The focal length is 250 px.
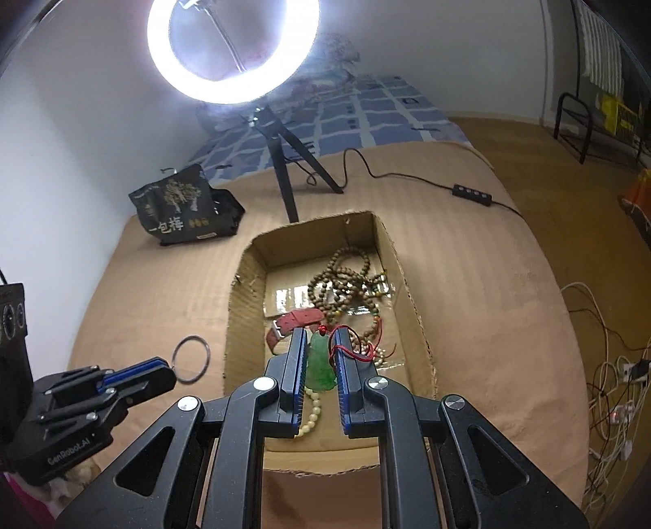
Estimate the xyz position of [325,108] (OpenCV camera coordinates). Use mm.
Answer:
(20, -624, 820)

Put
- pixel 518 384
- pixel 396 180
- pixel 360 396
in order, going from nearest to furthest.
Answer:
pixel 360 396, pixel 518 384, pixel 396 180

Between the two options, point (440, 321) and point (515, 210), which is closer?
point (440, 321)

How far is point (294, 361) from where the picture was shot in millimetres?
90

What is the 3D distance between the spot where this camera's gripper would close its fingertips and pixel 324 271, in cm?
17.9

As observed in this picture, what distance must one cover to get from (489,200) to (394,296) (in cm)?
24.2

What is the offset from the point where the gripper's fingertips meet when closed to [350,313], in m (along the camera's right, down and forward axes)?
(0.033, 0.011, 0.147)

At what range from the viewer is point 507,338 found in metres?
0.210

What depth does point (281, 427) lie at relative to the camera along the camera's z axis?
0.064 metres

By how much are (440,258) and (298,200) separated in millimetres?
270

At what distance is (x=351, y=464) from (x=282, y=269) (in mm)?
254

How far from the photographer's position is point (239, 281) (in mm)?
278

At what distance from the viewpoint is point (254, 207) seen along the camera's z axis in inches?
18.51

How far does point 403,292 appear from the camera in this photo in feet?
0.744

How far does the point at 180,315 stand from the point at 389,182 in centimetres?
42.0

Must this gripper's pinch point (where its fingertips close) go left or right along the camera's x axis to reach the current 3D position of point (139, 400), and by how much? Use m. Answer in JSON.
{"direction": "left", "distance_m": 0.112}

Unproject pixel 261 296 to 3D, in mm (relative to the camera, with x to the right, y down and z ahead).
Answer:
(-75, 34, 311)

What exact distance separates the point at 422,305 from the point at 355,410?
0.719 feet

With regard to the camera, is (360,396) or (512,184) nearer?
(360,396)

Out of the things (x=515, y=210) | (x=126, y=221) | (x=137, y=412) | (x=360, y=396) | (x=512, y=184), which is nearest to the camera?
(x=360, y=396)

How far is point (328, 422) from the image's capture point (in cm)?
20.9

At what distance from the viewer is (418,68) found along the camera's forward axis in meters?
1.038

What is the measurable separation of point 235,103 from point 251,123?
0.138ft

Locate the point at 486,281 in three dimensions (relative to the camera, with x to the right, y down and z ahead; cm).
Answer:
(20.2, 1.4, 25.6)

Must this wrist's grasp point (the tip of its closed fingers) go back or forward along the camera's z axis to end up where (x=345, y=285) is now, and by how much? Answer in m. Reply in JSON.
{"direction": "forward", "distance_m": 0.160}

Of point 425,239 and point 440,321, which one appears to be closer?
point 440,321

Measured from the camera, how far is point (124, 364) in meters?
0.316
